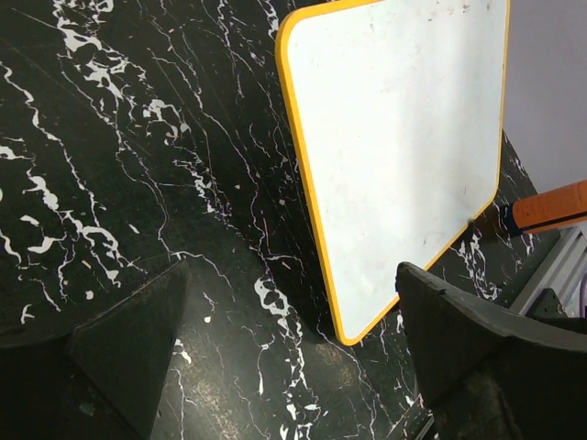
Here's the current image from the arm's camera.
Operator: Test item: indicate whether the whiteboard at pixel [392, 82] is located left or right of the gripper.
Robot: right
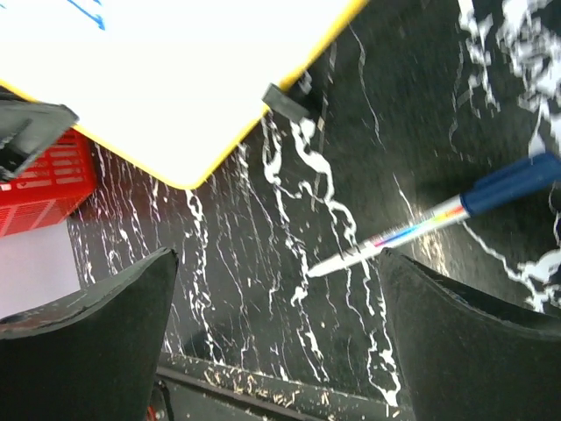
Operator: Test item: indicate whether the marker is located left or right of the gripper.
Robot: right
